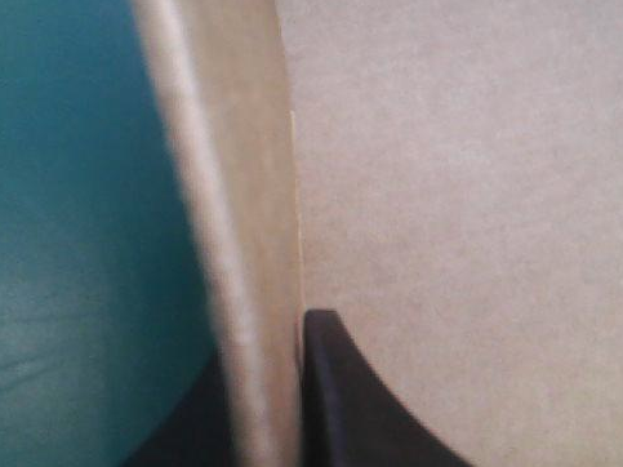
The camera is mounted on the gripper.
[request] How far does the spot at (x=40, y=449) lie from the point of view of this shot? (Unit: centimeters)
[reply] Approximately 17.3 centimeters.
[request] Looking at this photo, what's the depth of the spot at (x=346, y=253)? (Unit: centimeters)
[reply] Roughly 16.5 centimeters.
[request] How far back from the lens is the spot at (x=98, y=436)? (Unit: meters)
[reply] Approximately 0.173 meters.
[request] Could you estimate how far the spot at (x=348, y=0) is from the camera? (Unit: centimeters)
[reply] The spot at (x=348, y=0) sits about 15.9 centimeters away.
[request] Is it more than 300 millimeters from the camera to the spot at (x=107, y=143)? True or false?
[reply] false
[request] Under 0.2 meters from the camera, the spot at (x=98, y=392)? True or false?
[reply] true
